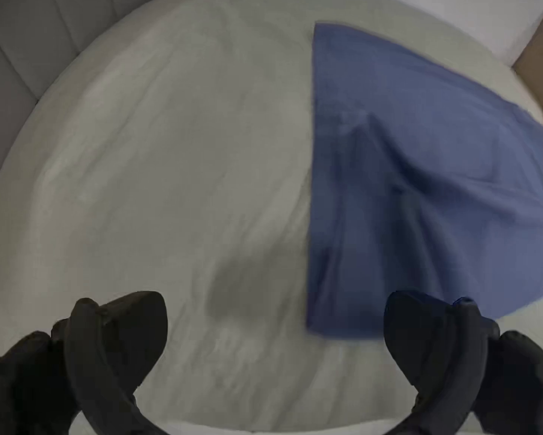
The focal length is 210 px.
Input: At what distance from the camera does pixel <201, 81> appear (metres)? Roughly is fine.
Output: 0.16 metres
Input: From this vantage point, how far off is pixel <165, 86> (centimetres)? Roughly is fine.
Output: 16 centimetres
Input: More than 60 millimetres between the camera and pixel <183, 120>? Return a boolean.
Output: true
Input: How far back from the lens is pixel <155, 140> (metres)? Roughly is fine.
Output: 0.14 metres
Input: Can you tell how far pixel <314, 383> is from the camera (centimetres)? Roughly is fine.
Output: 10 centimetres
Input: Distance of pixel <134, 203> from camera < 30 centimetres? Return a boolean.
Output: true
